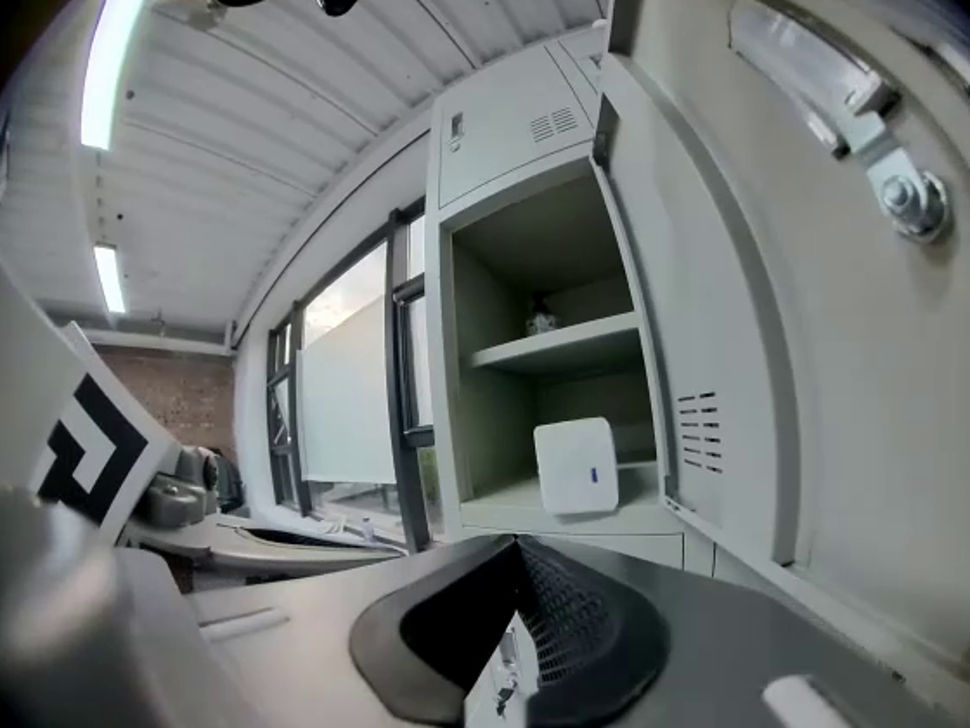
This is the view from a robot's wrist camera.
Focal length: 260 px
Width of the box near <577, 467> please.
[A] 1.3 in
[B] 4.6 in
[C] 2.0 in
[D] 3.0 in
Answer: D
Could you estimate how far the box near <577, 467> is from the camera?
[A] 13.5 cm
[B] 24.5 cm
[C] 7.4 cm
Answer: B
